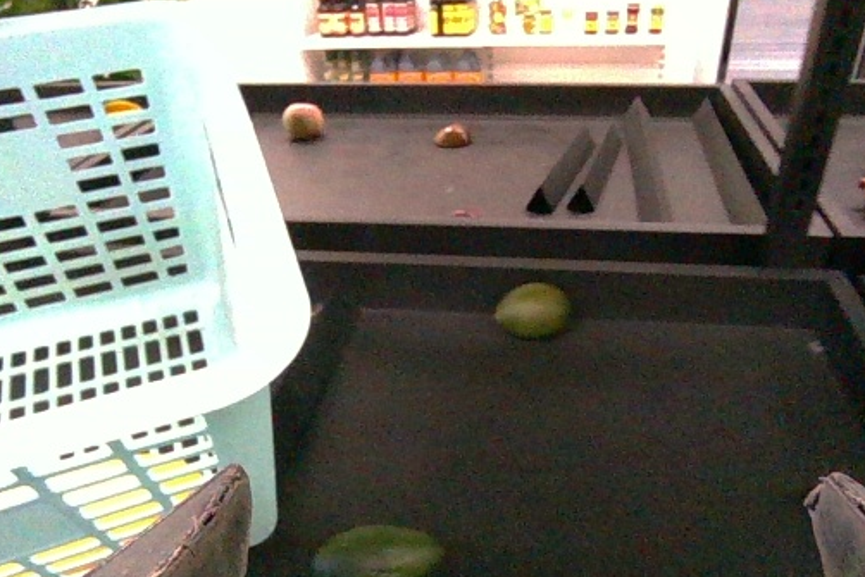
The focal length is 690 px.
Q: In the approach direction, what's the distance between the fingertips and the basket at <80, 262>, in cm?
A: 31.7cm
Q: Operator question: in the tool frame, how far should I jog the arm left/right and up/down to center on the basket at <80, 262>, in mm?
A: Left by 257mm, then down by 101mm
